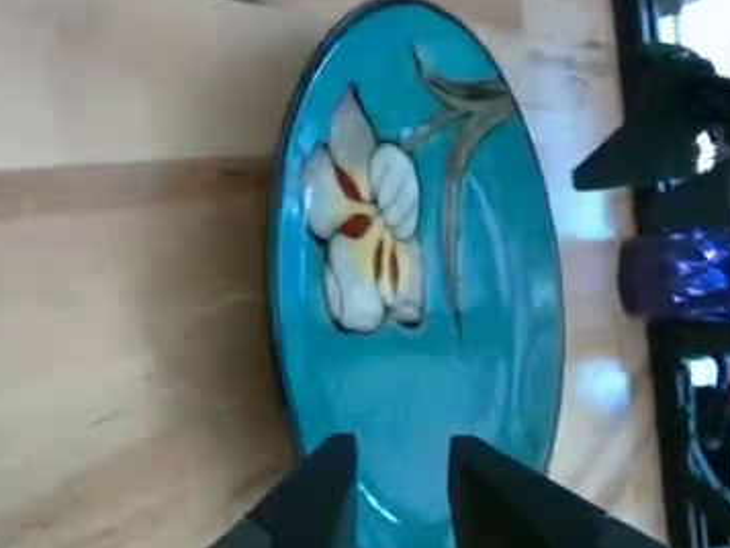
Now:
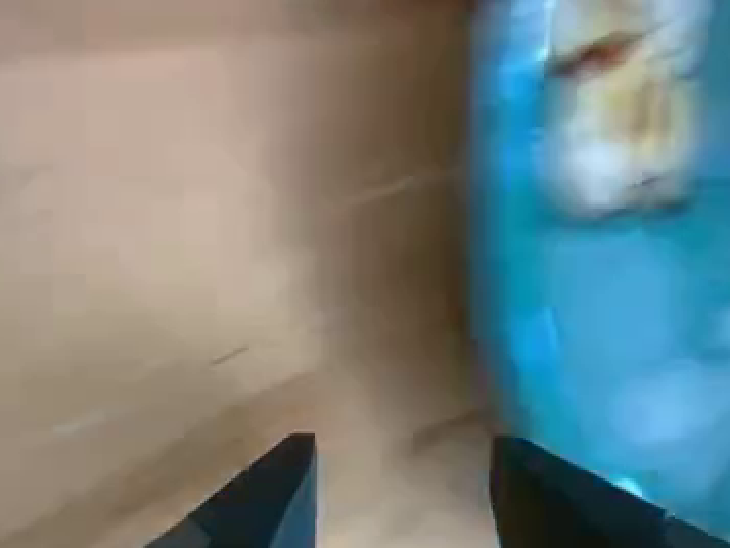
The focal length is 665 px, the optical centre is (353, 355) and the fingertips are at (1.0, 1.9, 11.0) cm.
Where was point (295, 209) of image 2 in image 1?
[149, 322]
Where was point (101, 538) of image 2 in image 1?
[16, 545]
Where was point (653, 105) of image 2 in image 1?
[385, 259]
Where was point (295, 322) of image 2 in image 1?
[149, 399]
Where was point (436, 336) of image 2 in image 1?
[256, 405]
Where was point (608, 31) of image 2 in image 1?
[349, 214]
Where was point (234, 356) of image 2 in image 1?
[107, 420]
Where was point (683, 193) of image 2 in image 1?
[416, 314]
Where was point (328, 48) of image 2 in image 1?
[175, 214]
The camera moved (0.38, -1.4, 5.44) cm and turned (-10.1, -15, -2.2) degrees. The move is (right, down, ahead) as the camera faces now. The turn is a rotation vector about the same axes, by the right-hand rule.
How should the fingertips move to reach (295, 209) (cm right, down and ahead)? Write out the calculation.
Match in image 1: (149, 322)
Lens distortion: small
Without the rotation = (149, 322) rotated by (10.1, 15, 2.2) degrees = (330, 201)
Shift in x = 330 - 295 = 35 px
Pixels from centre = 330 - 353 = -23 px
Depth = (focal length × move right - pixels from centre × move ahead) / shift = (665 × 0.38 - (-23) × 5.44) / 35 = (252.7 - (-125.12)) / 35 = 377.82 / 35 = 10.8 cm
Right of the camera = (x - centre x) × depth / focal length = (295 - 353) × 10.8 / 665 = -0.9 cm
Down from the camera = (y - centre y) × depth / focal length = (209 - 355) × 10.8 / 665 = -2.4 cm
Offset = (right, down, depth) - fingertips = (-0.9, -2.4, 10.8) - (1.0, 1.9, 11.0) = (-1.9, -4.3, -0.2) cm
Would the fingertips close on that exact spot? no
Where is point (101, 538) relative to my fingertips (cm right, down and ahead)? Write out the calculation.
Match in image 1: (16, 545)
Lens distortion: small
Without the rotation = (16, 545) rotated by (10.1, 15, 2.2) degrees = (216, 403)
Shift in y = 403 - 538 = -135 px
Pixels from centre = 403 - 355 = 48 px
Depth = (focal length × move down - pixels from centre × move ahead) / shift = (665 × (-1.4) - 48 × 5.44) / (-135) = (-931 - 261.12) / (-135) = -1192.12 / (-135) = 8.8 cm
Right of the camera = (x - centre x) × depth / focal length = (101 - 353) × 8.8 / 665 = -3.3 cm
Down from the camera = (y - centre y) × depth / focal length = (538 - 355) × 8.8 / 665 = 2.4 cm
Offset = (right, down, depth) - fingertips = (-3.3, 2.4, 8.8) - (1.0, 1.9, 11.0) = (-4.3, 0.5, -2.2) cm
Would the fingertips close on that exact spot? maybe
